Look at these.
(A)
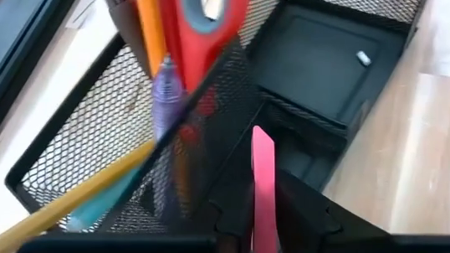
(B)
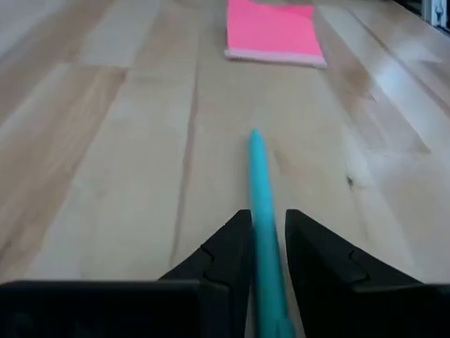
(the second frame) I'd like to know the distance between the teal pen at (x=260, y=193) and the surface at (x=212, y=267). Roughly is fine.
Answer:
Looks like 35 millimetres.
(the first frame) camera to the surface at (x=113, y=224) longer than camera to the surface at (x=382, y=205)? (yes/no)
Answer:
no
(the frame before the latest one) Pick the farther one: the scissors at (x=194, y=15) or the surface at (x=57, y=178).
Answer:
The surface at (x=57, y=178).
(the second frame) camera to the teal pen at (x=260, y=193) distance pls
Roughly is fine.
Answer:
I'd estimate 93 millimetres.
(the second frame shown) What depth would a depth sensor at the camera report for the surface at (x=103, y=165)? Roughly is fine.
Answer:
Maybe 108 millimetres.
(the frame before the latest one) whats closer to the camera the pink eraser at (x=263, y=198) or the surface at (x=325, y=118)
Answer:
the pink eraser at (x=263, y=198)
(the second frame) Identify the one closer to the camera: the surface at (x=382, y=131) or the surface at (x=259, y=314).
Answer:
The nearer one is the surface at (x=259, y=314).
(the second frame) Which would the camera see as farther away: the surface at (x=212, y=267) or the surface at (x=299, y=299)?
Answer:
The surface at (x=299, y=299), by depth.
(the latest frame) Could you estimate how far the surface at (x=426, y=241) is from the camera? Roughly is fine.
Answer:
Roughly 91 millimetres from the viewpoint.
